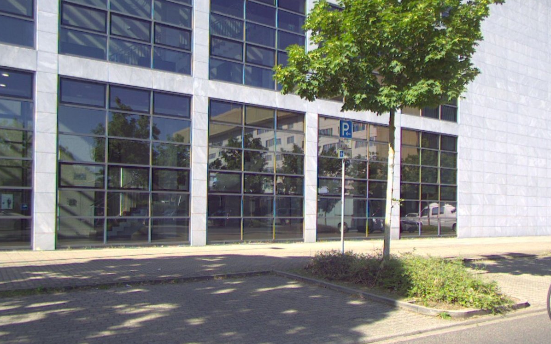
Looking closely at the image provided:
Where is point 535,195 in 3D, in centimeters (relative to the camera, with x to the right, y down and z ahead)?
(1648, 153, 3020)

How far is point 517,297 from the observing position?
25.6 ft

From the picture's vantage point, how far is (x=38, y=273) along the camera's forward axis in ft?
27.5

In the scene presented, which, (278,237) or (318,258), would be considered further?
(278,237)

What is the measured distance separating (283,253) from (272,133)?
6.87m

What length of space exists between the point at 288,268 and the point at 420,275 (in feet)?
10.2

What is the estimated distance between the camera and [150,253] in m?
12.3

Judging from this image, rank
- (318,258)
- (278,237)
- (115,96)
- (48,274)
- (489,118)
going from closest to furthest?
(48,274)
(318,258)
(278,237)
(115,96)
(489,118)

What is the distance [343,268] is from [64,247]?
8.72m

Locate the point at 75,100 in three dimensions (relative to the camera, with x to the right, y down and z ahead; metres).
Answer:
(-6.38, -2.20, 14.20)

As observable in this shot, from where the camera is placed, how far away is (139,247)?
13.6 m

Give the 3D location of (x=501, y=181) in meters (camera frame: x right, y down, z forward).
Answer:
(13.31, 0.59, 27.97)

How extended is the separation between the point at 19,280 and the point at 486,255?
13576 mm

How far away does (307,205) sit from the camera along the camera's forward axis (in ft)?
63.7

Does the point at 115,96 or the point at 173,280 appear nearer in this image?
the point at 173,280

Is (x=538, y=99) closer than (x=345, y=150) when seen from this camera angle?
No

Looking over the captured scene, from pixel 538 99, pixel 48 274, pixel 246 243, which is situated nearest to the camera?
pixel 48 274

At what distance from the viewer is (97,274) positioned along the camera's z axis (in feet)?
27.4

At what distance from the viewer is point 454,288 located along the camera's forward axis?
24.0 feet

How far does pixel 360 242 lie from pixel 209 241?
5802 millimetres

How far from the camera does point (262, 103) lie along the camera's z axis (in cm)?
1833

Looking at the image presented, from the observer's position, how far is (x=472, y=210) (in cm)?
2617

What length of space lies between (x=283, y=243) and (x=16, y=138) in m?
33.0
